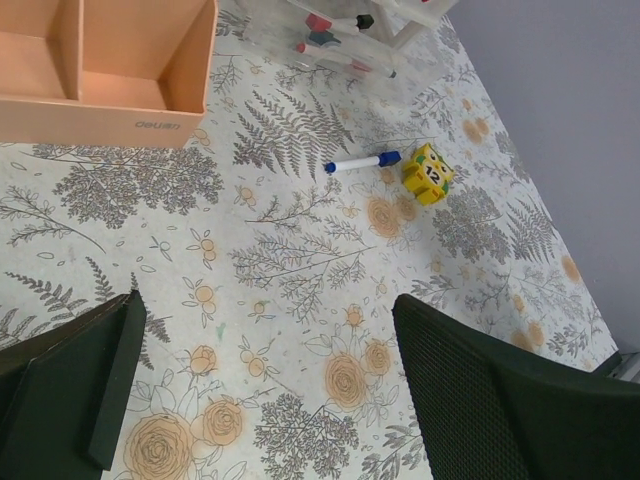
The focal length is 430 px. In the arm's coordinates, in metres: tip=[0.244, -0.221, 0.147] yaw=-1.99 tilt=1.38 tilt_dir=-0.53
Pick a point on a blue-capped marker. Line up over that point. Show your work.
Blue-capped marker: pixel (387, 159)
Where the gripper would land: (147, 367)
Error right in the image: about 0.215 m
Error up in the image: about 0.234 m
Image right, in the arm's axes = (cos(yaw), sin(yaw)) = (cos(-1.99), sin(-1.99)) = (-0.407, -0.913)
Image up, in the arm's axes = (-sin(yaw), cos(yaw)) = (0.913, -0.407)
Move = error right * image right + error up * image up = 0.215 * (-0.407, -0.913) + 0.234 * (0.913, -0.407) = (0.126, -0.292) m
Target = tip + move = (0.244, -0.221) + (0.126, -0.292) = (0.370, -0.513) m
Distance to move = sqrt(0.126^2 + (-0.292)^2) = 0.318 m
Lined up already (within 0.02 m)? 0.318 >= 0.02, so no
